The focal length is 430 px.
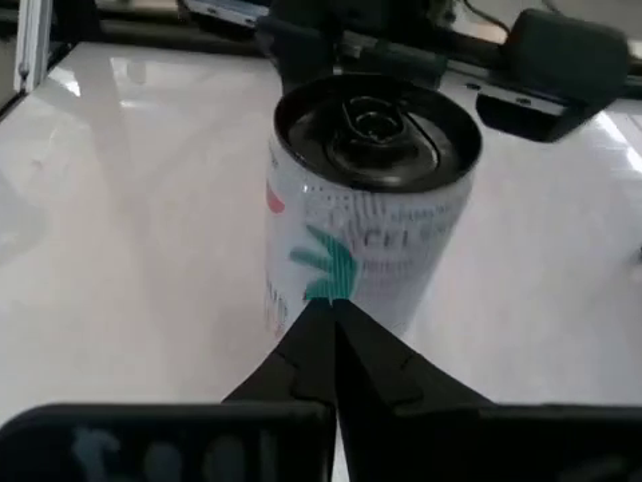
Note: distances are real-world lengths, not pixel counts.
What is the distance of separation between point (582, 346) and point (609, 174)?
19.7 cm

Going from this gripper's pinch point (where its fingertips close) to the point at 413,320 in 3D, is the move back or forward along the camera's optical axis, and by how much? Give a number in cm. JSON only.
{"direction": "forward", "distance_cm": 15.5}

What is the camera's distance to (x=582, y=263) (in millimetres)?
314

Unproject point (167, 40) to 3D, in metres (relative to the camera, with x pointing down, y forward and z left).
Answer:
(-0.219, 0.463, 0.168)

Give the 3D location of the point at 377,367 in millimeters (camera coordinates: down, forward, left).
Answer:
(20, 71, -9)

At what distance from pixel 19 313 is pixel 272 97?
0.950ft

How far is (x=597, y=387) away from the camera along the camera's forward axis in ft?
0.816

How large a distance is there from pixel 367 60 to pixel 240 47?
356 millimetres

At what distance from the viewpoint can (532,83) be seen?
0.538 feet

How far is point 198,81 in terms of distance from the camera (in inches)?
16.89

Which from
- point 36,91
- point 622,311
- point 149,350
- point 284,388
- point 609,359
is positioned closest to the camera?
point 284,388

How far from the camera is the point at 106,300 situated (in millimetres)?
247

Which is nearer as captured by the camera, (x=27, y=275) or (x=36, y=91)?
(x=27, y=275)

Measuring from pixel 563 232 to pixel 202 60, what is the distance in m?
0.380

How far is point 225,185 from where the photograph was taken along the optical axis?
32.7cm

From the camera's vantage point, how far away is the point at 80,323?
9.25 inches

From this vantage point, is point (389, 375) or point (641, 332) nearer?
point (389, 375)

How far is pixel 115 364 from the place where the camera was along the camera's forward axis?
0.221 meters

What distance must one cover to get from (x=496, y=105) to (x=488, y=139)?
243 mm

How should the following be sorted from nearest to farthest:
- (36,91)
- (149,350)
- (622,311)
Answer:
(149,350) < (622,311) < (36,91)

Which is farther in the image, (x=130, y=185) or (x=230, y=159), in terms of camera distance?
(x=230, y=159)

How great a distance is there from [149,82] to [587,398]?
0.435m

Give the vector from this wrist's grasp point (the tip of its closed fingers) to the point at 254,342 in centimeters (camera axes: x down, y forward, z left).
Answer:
(3.7, 13.2, 4.0)

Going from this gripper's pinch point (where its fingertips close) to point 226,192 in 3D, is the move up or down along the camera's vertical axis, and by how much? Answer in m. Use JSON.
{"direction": "up", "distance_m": 0.056}

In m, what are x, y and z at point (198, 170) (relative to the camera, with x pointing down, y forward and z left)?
(-0.055, 0.336, 0.097)

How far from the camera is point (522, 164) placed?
1.276ft

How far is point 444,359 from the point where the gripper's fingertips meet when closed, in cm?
16.2
